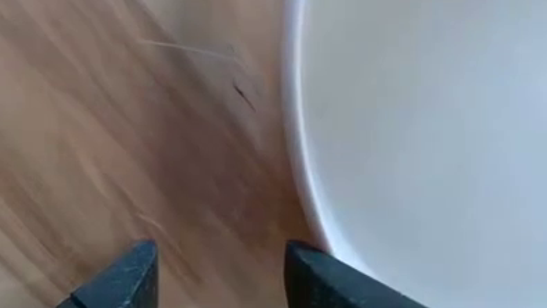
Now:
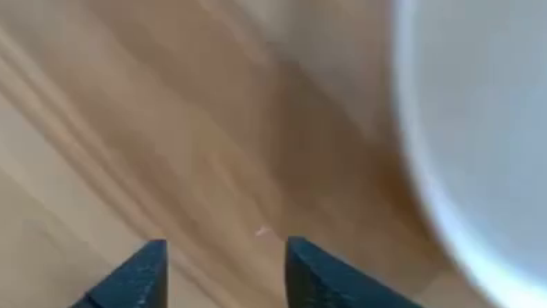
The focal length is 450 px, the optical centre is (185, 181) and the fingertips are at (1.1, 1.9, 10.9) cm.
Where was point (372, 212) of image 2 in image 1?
[259, 230]
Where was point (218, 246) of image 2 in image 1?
[83, 262]
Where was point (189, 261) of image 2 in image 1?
[46, 280]
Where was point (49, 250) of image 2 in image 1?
out of view
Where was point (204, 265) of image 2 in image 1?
[65, 285]
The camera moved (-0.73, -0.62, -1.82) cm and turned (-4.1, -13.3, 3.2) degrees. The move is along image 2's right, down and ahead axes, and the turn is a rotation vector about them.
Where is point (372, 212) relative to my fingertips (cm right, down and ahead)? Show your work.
Same point in image 1: (259, 230)
Lens distortion: small
Corrected for the turn = (259, 230) rotated by (4.1, 13.3, -3.2) degrees = (374, 192)
Disparity in y = 192 - 212 = -20 px
Pixels from centre = 192 - 181 = 11 px
Depth = (focal length * move down - pixels from centre * move ahead) / disparity = (450 * (-0.62) - 11 * (-1.82)) / (-20) = (-279 - (-20.02)) / (-20) = -258.98 / (-20) = 12.9 cm
Right of the camera = (x - centre x) * depth / focal length = (372 - 185) * 12.9 / 450 = 5.4 cm
Down from the camera = (y - centre y) * depth / focal length = (212 - 181) * 12.9 / 450 = 0.9 cm
Offset = (right, down, depth) - fingertips = (5.4, 0.9, 12.9) - (1.1, 1.9, 10.9) = (4.3, -1.0, 2.0) cm
Is that point where the fingertips would close? no
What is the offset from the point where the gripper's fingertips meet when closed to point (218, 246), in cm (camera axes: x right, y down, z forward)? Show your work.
Same point in image 1: (83, 262)
Lens distortion: small
Corrected for the turn = (83, 262) rotated by (4.1, 13.3, -3.2) degrees = (193, 230)
Disparity in x = 193 - 218 = -25 px
Pixels from centre = 193 - 185 = 8 px
Depth = (focal length * move right - pixels from centre * move ahead) / disparity = (450 * (-0.73) - 8 * (-1.82)) / (-25) = (-328.5 - (-14.56)) / (-25) = -313.94 / (-25) = 12.6 cm
Right of the camera = (x - centre x) * depth / focal length = (218 - 185) * 12.6 / 450 = 0.9 cm
Down from the camera = (y - centre y) * depth / focal length = (246 - 181) * 12.6 / 450 = 1.8 cm
Offset = (right, down, depth) - fingertips = (0.9, 1.8, 12.6) - (1.1, 1.9, 10.9) = (-0.2, -0.1, 1.7) cm
Is that point where the fingertips would close? no
